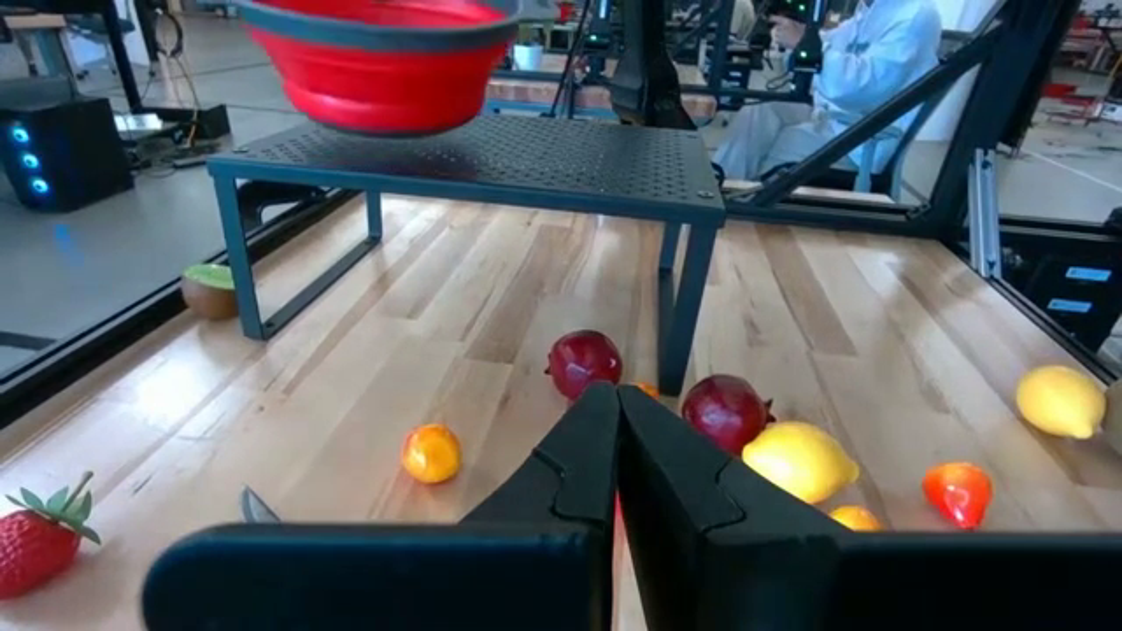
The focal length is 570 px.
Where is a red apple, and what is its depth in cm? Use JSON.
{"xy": [582, 361], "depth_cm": 36.4}
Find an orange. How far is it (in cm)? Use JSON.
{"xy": [430, 454], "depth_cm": 30.5}
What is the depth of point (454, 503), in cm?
30.2
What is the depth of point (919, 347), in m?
0.473
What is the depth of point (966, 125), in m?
0.637
